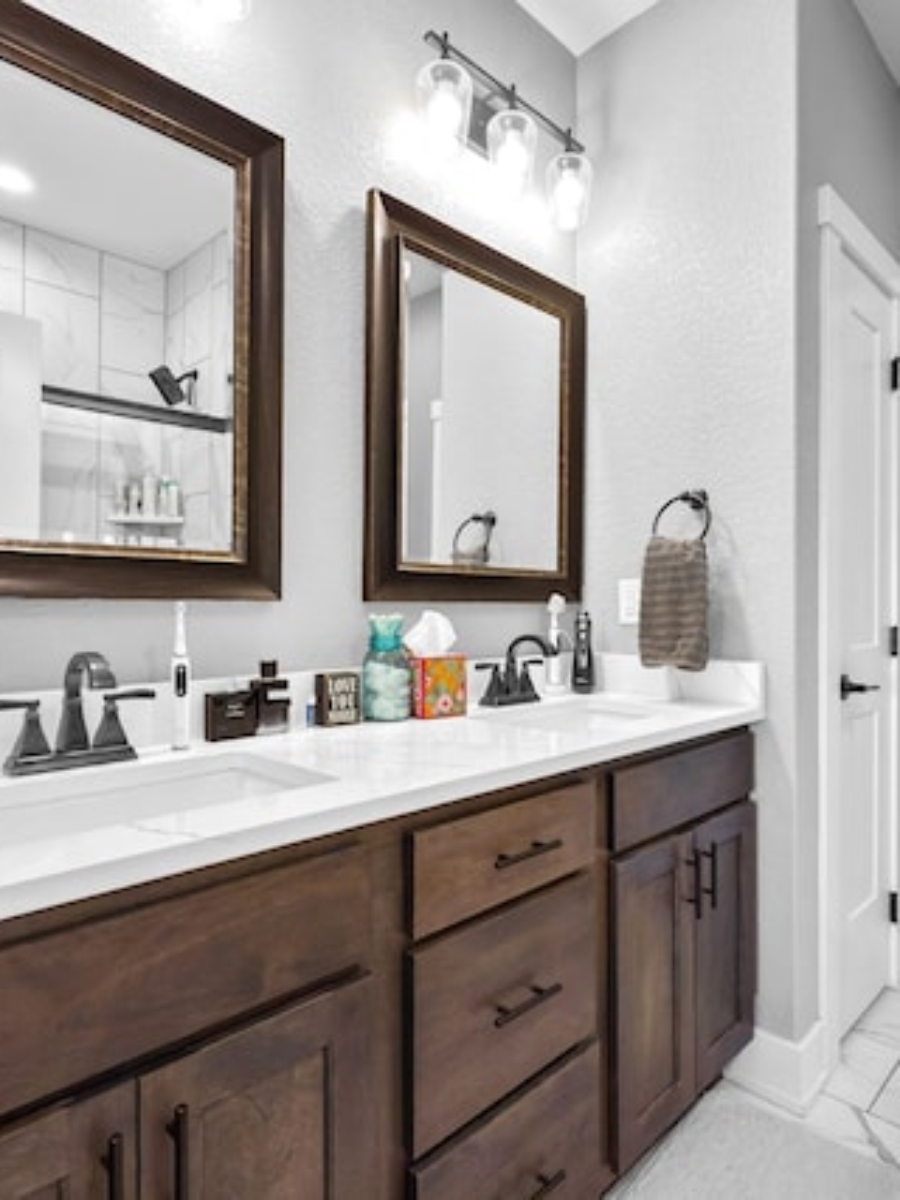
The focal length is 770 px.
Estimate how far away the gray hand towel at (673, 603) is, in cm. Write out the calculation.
Edge pixels: (673, 537), (673, 669)
True span ≈ 32.4 cm
Span in the image = 669 − 537 = 132 px
Depth = focal length × true span ÷ span in the image = 770 × 32.4 ÷ 132 = 189.0 cm
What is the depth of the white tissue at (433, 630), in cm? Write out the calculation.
Edge pixels: (403, 639), (457, 639)
True span ≈ 12.3 cm
Span in the image = 457 − 403 = 54 px
Depth = focal length × true span ÷ span in the image = 770 × 12.3 ÷ 54 = 175.4 cm
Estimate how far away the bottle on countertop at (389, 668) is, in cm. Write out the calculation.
Edge pixels: (387, 613), (386, 721)
True span ≈ 23.0 cm
Span in the image = √((387 − 386)² + (721 − 613)²) = 108 px
Depth = focal length × true span ÷ span in the image = 770 × 23.0 ÷ 108 = 164.0 cm
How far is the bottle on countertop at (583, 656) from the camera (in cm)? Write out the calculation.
Edge pixels: (583, 610), (583, 694)
True span ≈ 23.1 cm
Span in the image = 694 − 610 = 84 px
Depth = focal length × true span ÷ span in the image = 770 × 23.1 ÷ 84 = 211.8 cm
